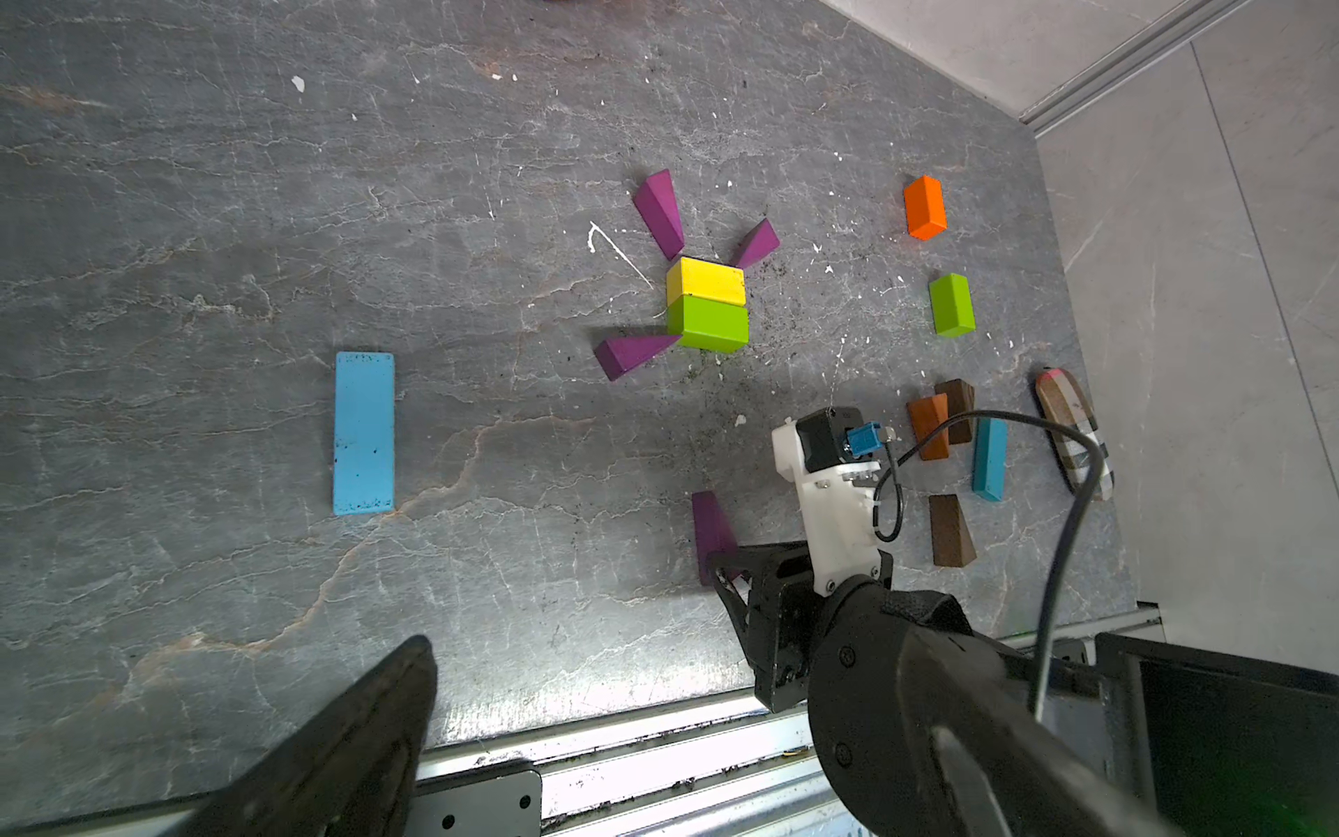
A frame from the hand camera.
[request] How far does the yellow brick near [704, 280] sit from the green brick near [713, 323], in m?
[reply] 0.034 meters
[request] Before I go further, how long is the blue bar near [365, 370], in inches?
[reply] 3.4 inches
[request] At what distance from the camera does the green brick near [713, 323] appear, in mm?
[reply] 364 millimeters
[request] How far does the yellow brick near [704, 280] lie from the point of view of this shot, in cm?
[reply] 36.9 centimeters
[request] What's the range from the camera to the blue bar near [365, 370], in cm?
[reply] 26.9 centimeters
